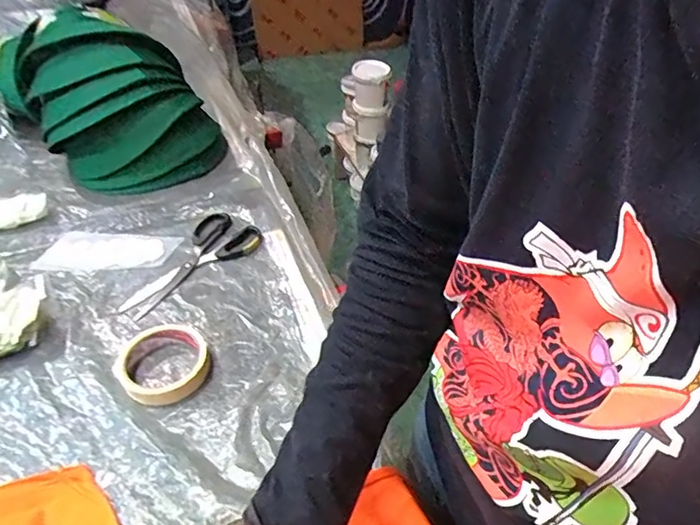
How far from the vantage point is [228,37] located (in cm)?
137.3

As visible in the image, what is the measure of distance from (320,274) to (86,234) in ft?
1.137

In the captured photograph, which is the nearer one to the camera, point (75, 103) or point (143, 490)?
point (143, 490)

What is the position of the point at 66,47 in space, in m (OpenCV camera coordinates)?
(-0.415, -0.318, 0.843)

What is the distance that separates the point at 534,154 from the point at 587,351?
0.336 ft

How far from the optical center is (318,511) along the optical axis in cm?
36.8

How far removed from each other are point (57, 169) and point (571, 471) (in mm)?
922

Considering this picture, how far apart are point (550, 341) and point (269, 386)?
0.392 m

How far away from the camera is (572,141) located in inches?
8.47

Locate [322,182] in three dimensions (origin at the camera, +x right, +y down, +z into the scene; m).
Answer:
(-0.054, -0.172, 1.163)

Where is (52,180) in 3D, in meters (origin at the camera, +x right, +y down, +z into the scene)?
(-0.472, -0.130, 0.907)

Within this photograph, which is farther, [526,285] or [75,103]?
[75,103]

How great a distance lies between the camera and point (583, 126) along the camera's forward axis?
0.681 feet

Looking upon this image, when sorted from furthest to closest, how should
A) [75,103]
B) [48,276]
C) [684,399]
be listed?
[75,103]
[48,276]
[684,399]

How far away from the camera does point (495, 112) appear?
250 millimetres

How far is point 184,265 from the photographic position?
0.736 m

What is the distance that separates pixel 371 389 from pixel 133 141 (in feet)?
2.032

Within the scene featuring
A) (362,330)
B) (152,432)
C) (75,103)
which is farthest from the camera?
(75,103)

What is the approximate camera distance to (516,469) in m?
0.287

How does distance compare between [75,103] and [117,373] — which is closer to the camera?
[117,373]

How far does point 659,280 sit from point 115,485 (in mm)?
522

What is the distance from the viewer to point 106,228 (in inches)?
32.19

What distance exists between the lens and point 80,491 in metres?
0.520
